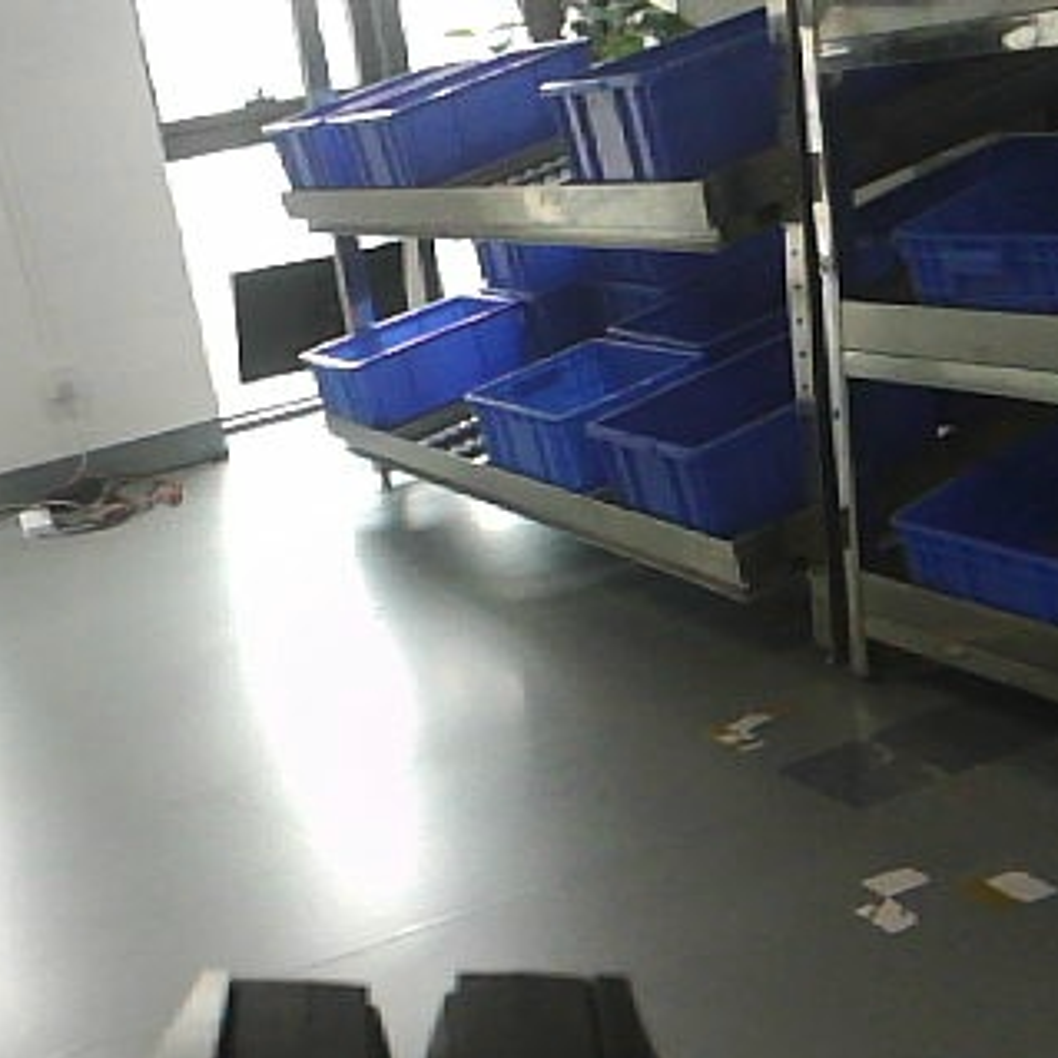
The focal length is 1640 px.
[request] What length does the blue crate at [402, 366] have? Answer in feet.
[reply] About 1.7 feet.
